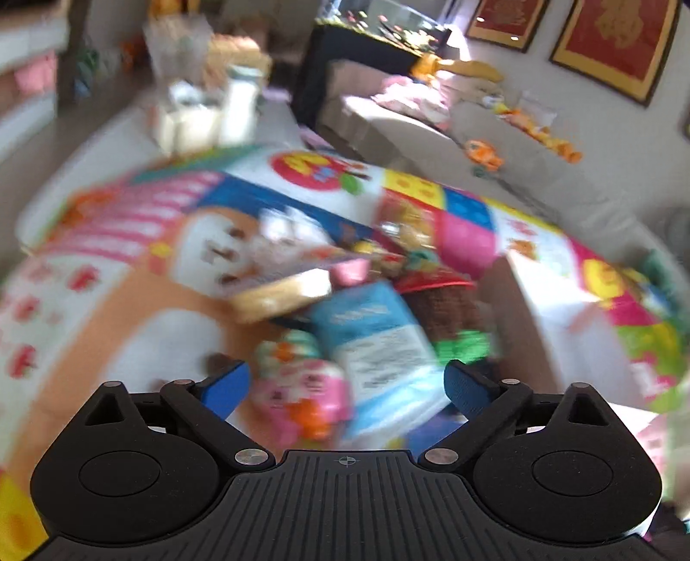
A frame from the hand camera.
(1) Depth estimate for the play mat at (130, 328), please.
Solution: Close to 18.0 cm.
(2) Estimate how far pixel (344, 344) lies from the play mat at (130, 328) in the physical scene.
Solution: About 14.5 cm, straight-line.
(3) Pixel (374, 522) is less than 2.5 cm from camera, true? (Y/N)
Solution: N
